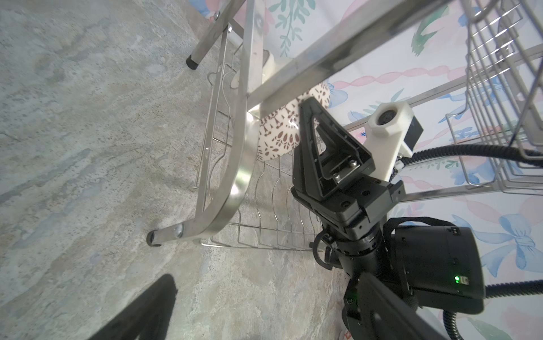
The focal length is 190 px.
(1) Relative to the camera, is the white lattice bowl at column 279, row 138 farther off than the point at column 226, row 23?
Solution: No
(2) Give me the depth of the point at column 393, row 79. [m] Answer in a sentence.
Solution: From the viewpoint of this photo, the point at column 393, row 79 is 0.438 m away.
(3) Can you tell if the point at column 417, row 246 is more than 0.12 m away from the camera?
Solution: Yes
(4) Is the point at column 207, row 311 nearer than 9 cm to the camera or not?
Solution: No
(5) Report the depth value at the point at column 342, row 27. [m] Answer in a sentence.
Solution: Seen from the camera, the point at column 342, row 27 lies at a depth of 0.079 m.
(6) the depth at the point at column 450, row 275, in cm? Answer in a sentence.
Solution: The point at column 450, row 275 is at a depth of 15.8 cm.
